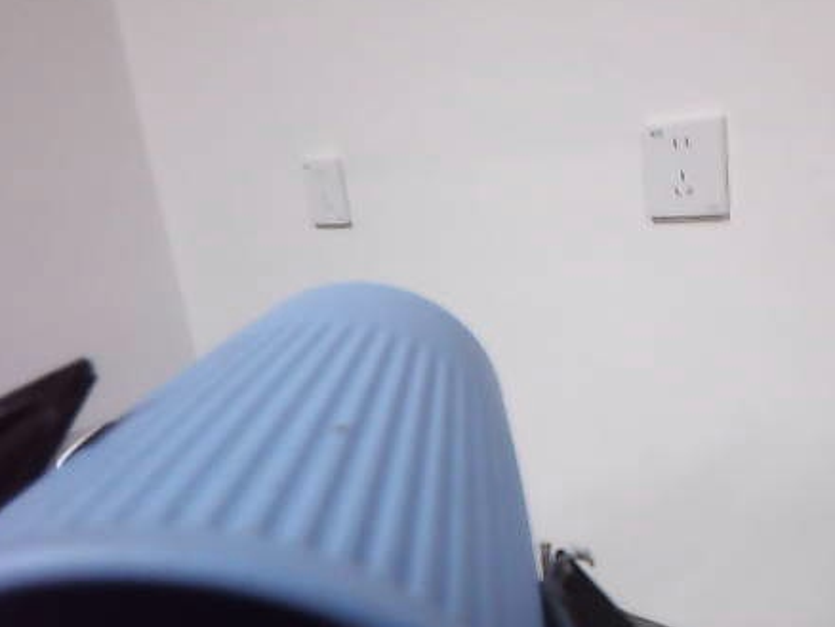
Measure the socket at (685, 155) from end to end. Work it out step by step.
Actual size ≈ 9.1 cm
Edges: (684, 116), (688, 221)
Size in pixels = √((688 − 684)² + (221 − 116)²) = 105 px
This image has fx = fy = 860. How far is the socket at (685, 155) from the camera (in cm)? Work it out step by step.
Distance = focal length × actual size / size in pixels = 860 × 9.1 / 105 = 74.5 cm
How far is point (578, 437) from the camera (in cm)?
96.8
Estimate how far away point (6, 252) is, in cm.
121.7
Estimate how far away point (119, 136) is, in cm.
125.6
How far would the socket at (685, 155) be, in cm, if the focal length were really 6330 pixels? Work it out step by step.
Distance = focal length × actual size / size in pixels = 6330 × 9.1 / 105 = 548.6 cm
